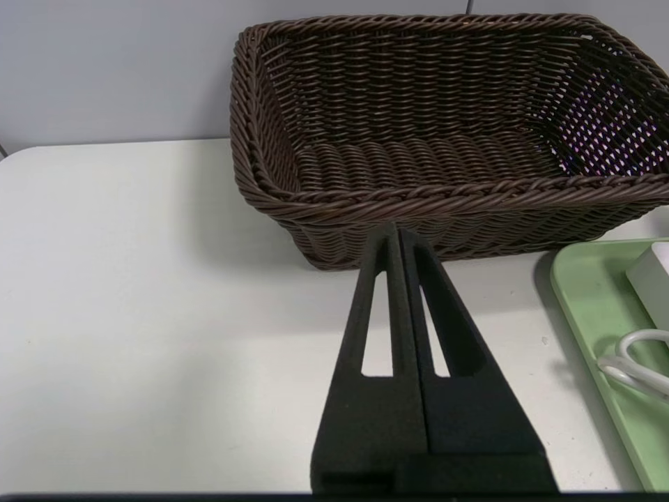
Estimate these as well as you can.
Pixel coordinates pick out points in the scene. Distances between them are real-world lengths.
What's the length of the vector from pixel 302,56 to pixel 539,127?
Around 22.4 centimetres.

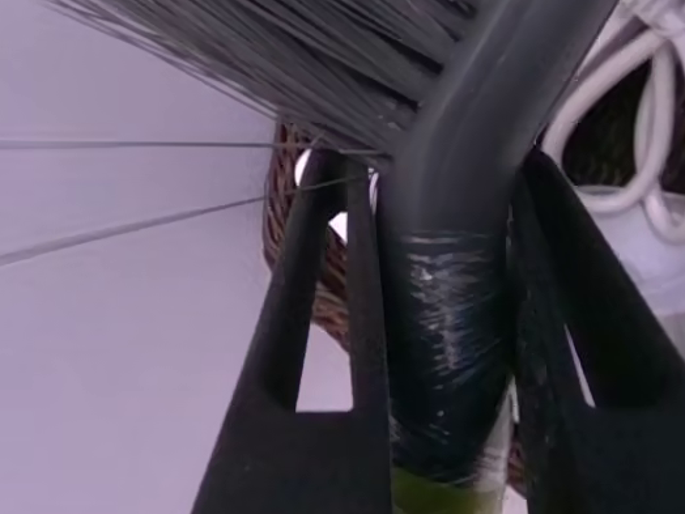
What's the length of the vector from pixel 167,451 to pixel 209,239?
Around 10.0 centimetres.

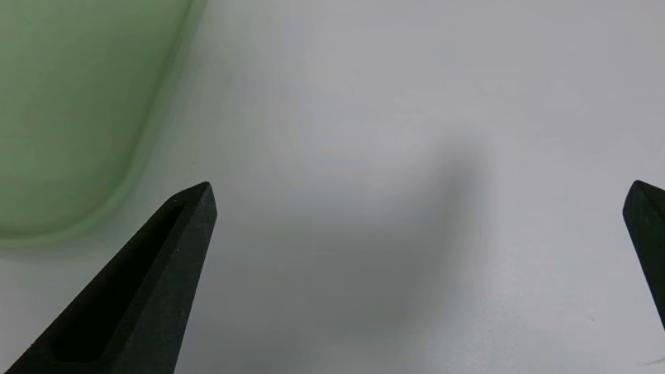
What's the length of the vector from pixel 448,100 to pixel 536,45?
Around 4.5 centimetres.

